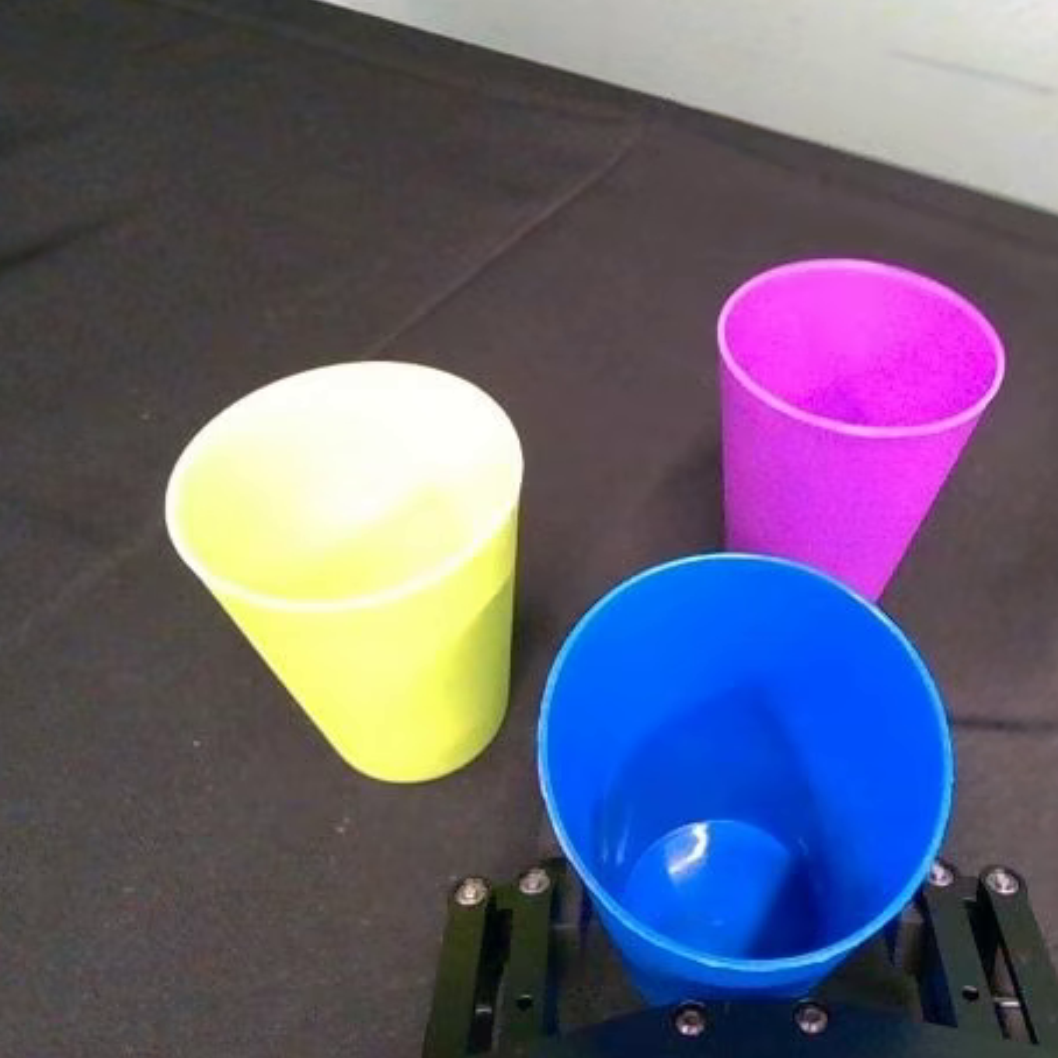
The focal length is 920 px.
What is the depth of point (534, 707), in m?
0.23
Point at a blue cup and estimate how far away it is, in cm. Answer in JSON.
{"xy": [744, 735], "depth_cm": 18.1}
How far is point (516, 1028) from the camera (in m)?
0.13
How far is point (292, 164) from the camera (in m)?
0.41
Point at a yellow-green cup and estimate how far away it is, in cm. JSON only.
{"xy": [346, 502], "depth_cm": 20.2}
